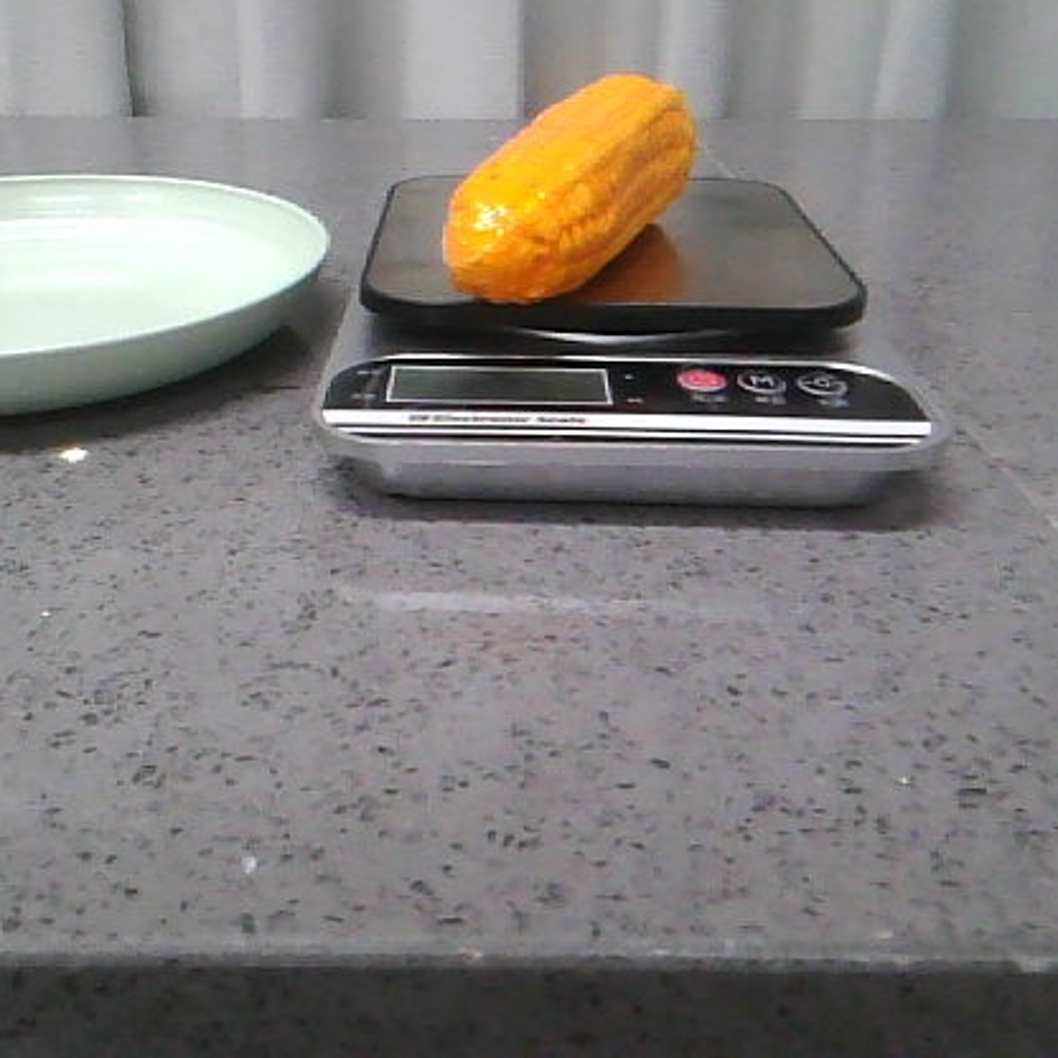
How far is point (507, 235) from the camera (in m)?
0.295
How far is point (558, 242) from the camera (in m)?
0.302
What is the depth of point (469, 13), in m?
0.739
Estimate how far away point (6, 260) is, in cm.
47.1
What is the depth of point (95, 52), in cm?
75.6
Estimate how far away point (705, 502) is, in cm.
28.8
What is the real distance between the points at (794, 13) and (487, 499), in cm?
63.1
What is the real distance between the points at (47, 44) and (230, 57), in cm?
11.0
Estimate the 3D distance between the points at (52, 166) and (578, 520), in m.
0.586
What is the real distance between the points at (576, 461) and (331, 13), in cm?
59.3
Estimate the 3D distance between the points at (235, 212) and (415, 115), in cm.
34.4
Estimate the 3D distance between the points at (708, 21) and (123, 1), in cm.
36.2
